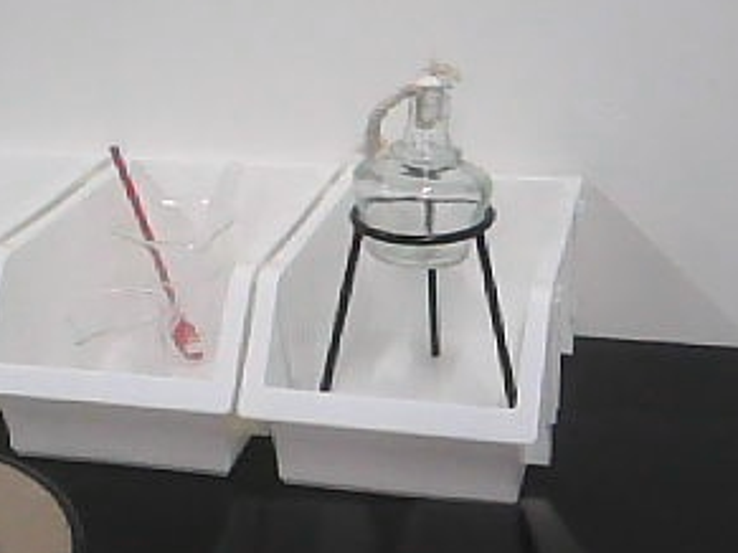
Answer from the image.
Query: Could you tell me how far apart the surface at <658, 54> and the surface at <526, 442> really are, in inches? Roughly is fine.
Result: Straight line: 11 inches.
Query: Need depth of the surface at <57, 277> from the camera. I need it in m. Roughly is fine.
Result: Close to 0.74 meters.
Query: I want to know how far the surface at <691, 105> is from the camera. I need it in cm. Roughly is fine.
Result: Approximately 76 centimeters.
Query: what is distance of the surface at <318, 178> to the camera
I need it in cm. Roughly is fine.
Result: Somewhere near 83 centimeters.
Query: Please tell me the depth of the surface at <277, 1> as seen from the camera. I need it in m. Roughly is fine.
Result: About 0.80 meters from the camera.
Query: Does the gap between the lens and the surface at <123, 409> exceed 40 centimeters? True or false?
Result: true
